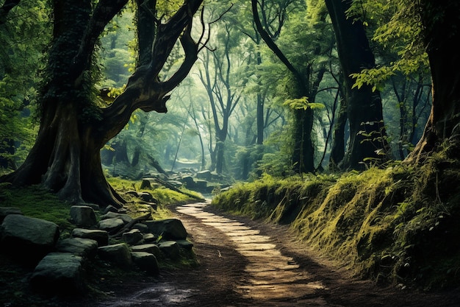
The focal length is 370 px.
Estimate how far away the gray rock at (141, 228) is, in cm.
810.2
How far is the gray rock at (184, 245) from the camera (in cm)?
778.9
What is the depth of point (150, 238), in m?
7.559
